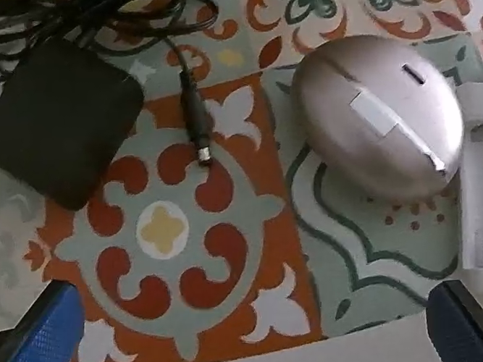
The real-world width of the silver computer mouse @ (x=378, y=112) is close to 61 millimetres.
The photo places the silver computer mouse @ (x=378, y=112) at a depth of 130 millimetres.
